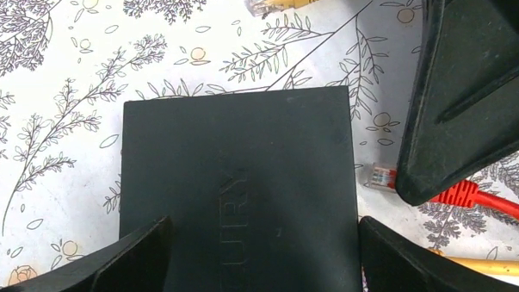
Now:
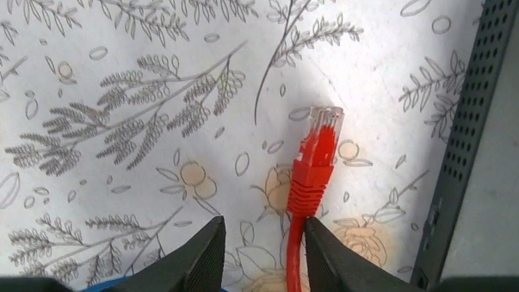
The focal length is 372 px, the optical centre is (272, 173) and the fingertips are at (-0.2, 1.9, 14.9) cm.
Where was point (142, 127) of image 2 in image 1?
out of view
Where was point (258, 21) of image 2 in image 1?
[7, 161]
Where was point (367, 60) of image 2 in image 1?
[79, 180]
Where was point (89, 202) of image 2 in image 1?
out of view
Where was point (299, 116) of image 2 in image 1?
[34, 226]
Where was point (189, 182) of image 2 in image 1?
out of view
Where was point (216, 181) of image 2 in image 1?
out of view
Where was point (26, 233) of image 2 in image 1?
out of view
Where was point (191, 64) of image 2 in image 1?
out of view
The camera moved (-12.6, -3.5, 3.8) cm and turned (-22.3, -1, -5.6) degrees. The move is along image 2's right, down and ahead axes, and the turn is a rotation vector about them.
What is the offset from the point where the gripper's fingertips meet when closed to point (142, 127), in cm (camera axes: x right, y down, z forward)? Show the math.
In image 1: out of view, so can't triangulate
Estimated depth ~ 15.3 cm
Right of the camera = (x - centre x) * depth / focal length = (142 - 272) * 15.3 / 372 = -5.3 cm
Down from the camera = (y - centre y) * depth / focal length = (127 - 173) * 15.3 / 372 = -1.9 cm
From the fingertips = (right, down, depth) - fingertips = (-5.3, -1.9, 15.3) - (-0.2, 1.9, 14.9) = (-5.1, -3.8, 0.4) cm
Between the fingers? no
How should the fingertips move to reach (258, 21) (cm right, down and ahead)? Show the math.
In image 1: (7, 161)
Lens distortion: small
With the camera's turn undone = (7, 161) rotated by (22.3, 1, 5.6) degrees = (-1, -22)
Parallax in x = -1 - 258 = -259 px
Pixels from centre = -1 - 272 = -273 px
Depth = (focal length * move right - pixels from centre * move ahead) / parallax = (372 * (-12.6) - (-273) * 3.8) / (-259) = (-4687.2 - (-1037.4)) / (-259) = -3649.8 / (-259) = 14.1 cm
Right of the camera = (x - centre x) * depth / focal length = (258 - 272) * 14.1 / 372 = -0.5 cm
Down from the camera = (y - centre y) * depth / focal length = (21 - 173) * 14.1 / 372 = -5.8 cm
From the fingertips = (right, down, depth) - fingertips = (-0.5, -5.8, 14.1) - (-0.2, 1.9, 14.9) = (-0.3, -7.7, -0.8) cm
Between the fingers? no
